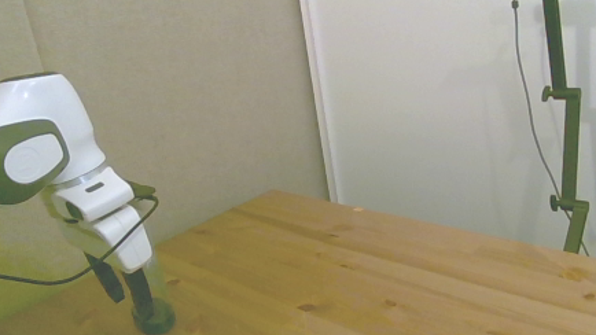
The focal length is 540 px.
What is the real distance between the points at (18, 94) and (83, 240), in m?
0.226
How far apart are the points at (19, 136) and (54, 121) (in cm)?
5.3
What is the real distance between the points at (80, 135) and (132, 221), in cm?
12.4
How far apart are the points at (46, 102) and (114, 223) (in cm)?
16.2
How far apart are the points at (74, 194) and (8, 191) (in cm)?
9.0
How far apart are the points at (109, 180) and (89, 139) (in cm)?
5.8
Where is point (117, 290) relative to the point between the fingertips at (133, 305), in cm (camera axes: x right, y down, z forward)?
-3.3, -1.5, 2.2
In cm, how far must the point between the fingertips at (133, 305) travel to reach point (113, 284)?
4.8
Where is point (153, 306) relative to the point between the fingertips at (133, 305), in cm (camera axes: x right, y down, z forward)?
3.8, -0.8, -3.0
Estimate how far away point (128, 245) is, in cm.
65.4
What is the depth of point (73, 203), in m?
0.639
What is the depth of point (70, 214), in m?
0.656
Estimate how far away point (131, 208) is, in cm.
66.5
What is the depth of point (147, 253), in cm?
67.2
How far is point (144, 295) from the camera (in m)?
0.723
